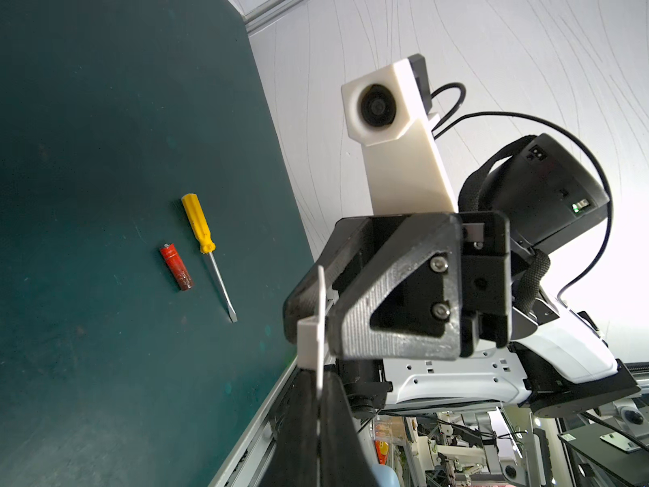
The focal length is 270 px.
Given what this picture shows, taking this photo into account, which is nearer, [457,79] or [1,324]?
[1,324]

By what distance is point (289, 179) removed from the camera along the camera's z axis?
2.143ft

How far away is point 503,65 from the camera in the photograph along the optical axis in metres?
0.550

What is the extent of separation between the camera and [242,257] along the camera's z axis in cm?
39.9

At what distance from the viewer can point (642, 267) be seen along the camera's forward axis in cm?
53.5

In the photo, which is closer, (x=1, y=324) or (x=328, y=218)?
(x=1, y=324)

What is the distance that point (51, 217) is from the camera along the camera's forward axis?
0.192m

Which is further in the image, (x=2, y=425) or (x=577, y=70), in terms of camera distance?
(x=577, y=70)

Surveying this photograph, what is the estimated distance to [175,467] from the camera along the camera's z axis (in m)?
0.235

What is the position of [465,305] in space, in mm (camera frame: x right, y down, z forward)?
(70, 29, 136)

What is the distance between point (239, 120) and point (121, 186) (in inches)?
11.52

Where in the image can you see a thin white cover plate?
[314, 328]

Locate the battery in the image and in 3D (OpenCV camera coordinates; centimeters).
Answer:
(176,267), at (-15.1, 2.2, 27.5)

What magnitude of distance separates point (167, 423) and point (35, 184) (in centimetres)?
20.3

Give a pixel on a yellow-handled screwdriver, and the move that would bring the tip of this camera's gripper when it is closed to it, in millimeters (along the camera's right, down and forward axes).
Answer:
(205, 236), offset (-140, -56, 223)

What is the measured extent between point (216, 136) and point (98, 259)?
26.0 cm

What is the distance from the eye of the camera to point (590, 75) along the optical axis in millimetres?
516

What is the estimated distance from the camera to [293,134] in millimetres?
681

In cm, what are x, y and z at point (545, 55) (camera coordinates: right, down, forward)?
(43.2, -34.4, 53.0)

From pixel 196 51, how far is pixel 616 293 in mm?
875
